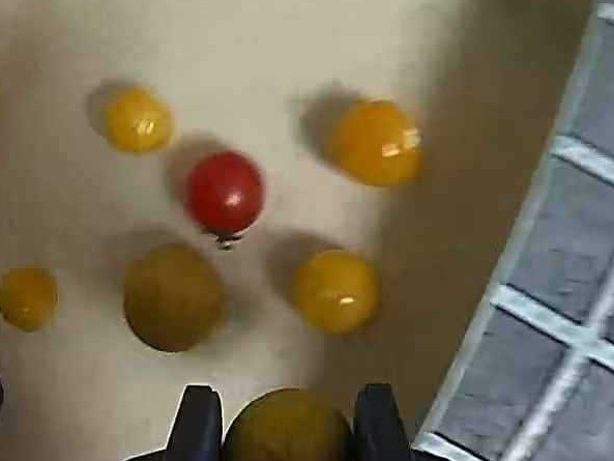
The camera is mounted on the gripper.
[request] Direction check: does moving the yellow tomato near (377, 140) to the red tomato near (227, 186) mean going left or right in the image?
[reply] Left.
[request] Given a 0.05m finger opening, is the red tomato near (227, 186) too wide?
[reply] Nope.
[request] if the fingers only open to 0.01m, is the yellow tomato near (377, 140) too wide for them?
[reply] Yep.
